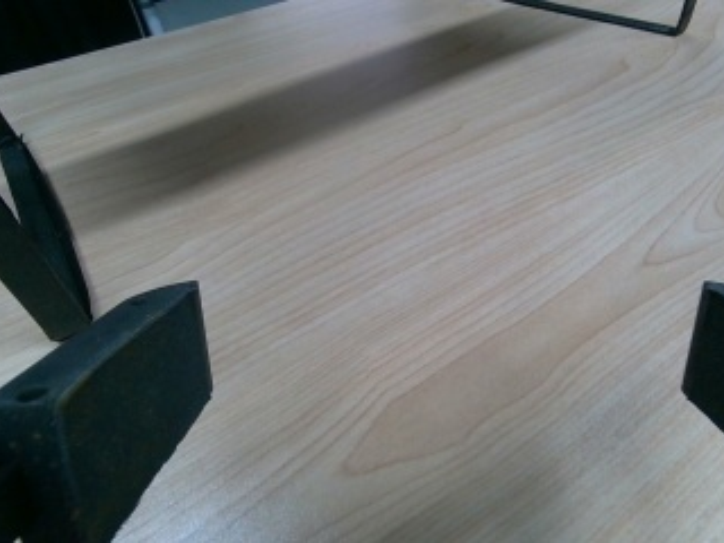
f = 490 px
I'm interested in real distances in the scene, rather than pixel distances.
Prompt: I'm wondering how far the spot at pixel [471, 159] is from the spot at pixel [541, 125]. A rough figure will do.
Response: 4 centimetres

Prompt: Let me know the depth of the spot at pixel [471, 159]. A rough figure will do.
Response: 20 centimetres

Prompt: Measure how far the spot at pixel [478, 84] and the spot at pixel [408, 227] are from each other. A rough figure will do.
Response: 12 centimetres

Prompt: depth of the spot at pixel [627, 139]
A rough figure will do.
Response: 20 centimetres

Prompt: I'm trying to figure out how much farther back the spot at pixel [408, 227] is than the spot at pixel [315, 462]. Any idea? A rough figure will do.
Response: 6 centimetres

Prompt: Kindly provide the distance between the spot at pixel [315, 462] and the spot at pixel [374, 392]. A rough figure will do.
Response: 2 centimetres

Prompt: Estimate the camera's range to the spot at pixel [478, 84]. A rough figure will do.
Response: 26 centimetres

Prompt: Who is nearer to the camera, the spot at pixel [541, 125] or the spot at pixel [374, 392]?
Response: the spot at pixel [374, 392]

